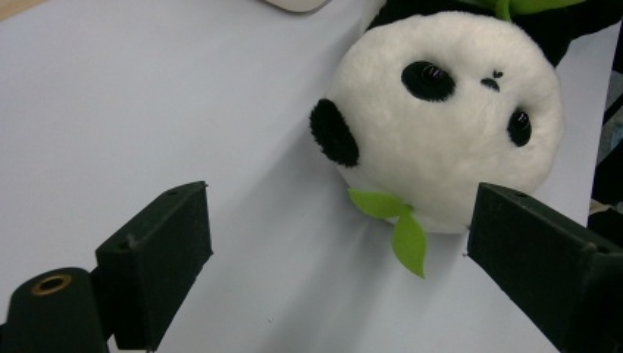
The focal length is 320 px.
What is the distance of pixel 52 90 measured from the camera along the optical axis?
25.3cm

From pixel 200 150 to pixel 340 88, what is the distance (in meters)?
0.120

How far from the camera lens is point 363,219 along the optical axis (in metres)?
0.223

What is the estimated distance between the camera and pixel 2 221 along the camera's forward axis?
198mm

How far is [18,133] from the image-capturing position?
0.757ft

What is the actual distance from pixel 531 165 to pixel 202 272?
0.633ft

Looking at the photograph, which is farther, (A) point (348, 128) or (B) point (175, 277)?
(A) point (348, 128)

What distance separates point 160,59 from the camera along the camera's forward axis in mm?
283

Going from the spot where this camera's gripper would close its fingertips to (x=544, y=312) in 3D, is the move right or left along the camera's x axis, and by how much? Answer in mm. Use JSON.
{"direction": "right", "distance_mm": 39}

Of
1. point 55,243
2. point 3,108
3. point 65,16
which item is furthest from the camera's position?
point 65,16

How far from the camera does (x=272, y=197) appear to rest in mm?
225

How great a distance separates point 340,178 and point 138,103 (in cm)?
17.2

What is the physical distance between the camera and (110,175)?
220 mm

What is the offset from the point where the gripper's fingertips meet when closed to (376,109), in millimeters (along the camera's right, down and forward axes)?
(23, -41, 47)

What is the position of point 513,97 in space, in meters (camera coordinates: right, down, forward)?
(0.096, -0.037, 0.150)

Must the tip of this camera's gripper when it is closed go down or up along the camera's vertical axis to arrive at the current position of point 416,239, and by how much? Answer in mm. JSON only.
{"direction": "down", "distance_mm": 25}

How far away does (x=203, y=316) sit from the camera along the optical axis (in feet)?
0.597

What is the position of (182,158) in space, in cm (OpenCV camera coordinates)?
(-9.4, -1.4, 23.3)

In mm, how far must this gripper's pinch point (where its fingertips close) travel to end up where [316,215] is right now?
109

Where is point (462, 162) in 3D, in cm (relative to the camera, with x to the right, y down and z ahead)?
(7.0, -0.7, 14.9)

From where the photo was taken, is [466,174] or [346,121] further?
[346,121]

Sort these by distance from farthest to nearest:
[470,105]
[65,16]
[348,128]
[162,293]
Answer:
[65,16], [348,128], [470,105], [162,293]

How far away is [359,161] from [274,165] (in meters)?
0.087

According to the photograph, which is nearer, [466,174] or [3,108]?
[466,174]

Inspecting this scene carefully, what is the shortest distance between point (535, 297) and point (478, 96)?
0.104 m

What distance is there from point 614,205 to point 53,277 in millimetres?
684

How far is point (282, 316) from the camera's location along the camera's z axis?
0.610ft
